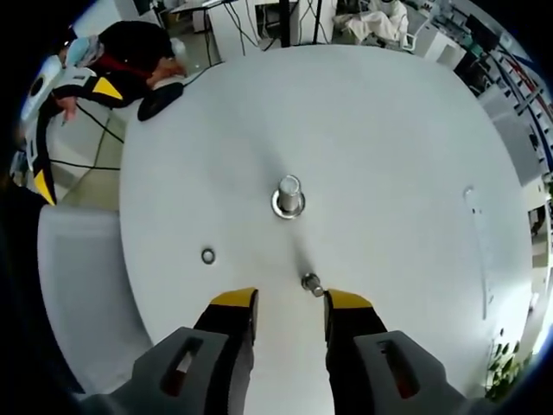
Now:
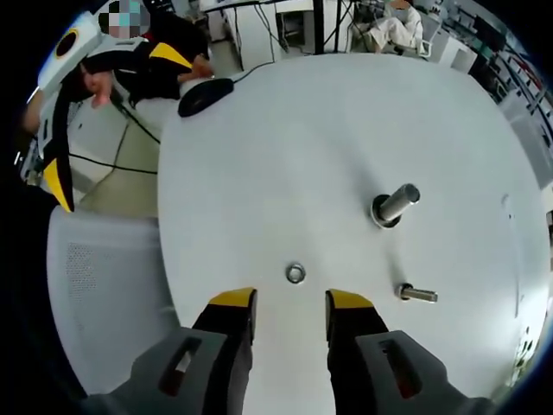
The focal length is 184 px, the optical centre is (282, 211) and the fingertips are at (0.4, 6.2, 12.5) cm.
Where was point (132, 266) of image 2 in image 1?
[98, 254]
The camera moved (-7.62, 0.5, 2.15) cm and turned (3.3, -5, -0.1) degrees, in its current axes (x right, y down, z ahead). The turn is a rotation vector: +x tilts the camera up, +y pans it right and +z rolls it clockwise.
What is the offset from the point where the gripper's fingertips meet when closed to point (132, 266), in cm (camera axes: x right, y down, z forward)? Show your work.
In image 1: (98, 254)
Lens distortion: too large to triangulate
Estimated depth ≈ 18.8 cm
Right of the camera ≈ -21.5 cm
Down from the camera ≈ 7.8 cm
Offset = (right, down, depth) - fingertips = (-21.5, 7.8, 18.8) - (0.4, 6.2, 12.5) = (-21.9, 1.6, 6.3) cm
Would the fingertips close on that exact spot? no
